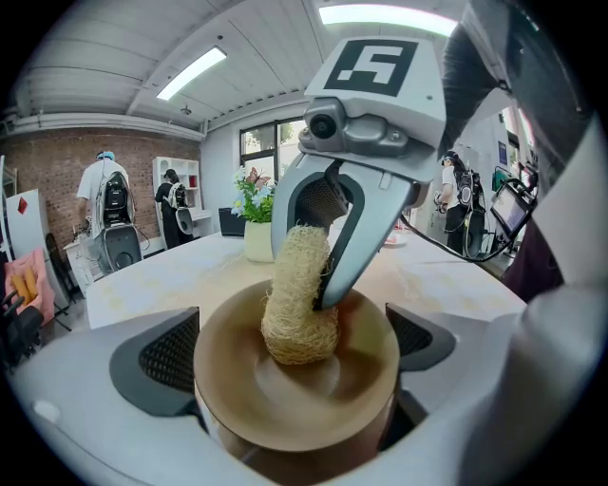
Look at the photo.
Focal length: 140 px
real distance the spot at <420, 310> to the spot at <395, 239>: 31.3cm.
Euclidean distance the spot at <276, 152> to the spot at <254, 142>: 70.3cm.
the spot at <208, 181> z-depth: 307.5cm.
